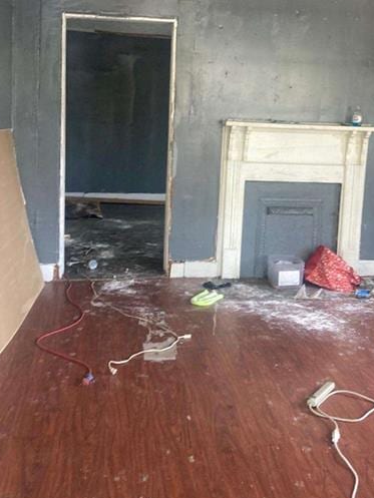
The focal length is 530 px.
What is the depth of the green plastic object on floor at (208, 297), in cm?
373.6
